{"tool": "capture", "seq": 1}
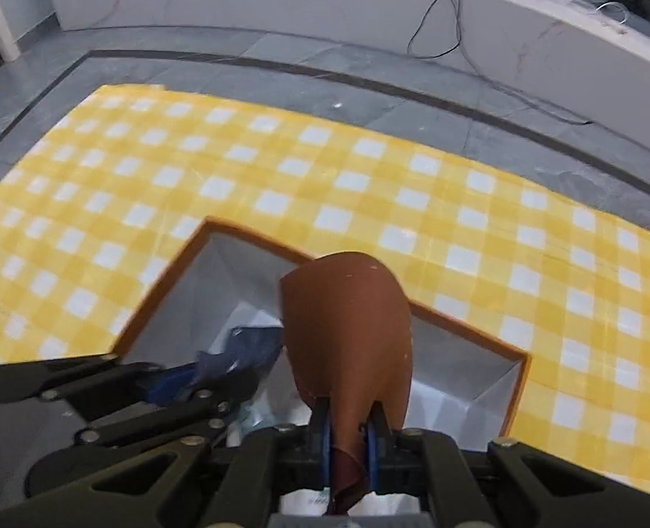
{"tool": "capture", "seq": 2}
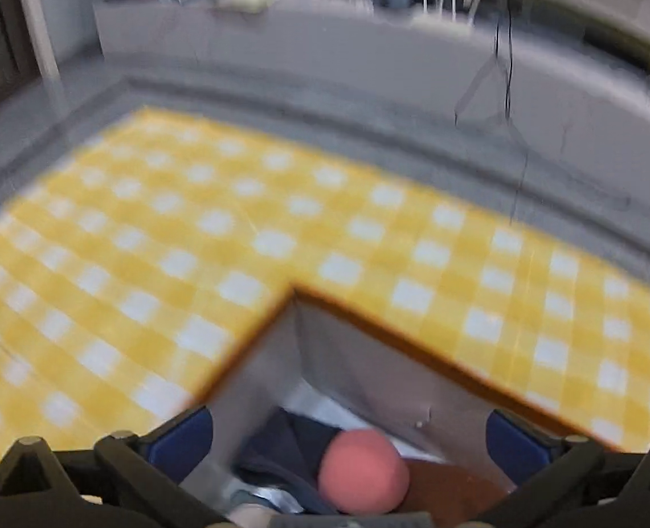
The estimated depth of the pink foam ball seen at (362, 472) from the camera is 19.6 cm.
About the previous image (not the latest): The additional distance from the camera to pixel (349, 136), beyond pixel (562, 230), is 7.0 cm.
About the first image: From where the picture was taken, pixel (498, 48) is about 110.5 cm away.
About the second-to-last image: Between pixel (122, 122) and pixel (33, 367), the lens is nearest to pixel (33, 367).
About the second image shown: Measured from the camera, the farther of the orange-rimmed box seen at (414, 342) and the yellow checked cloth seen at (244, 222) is the yellow checked cloth.
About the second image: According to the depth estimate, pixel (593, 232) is 99.1 cm from the camera.
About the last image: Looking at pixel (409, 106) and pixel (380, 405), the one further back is pixel (409, 106).
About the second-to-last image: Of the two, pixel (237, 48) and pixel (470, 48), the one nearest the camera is pixel (470, 48).
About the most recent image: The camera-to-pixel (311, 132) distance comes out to 123.8 cm.
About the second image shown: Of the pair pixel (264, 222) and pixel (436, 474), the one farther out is pixel (264, 222).
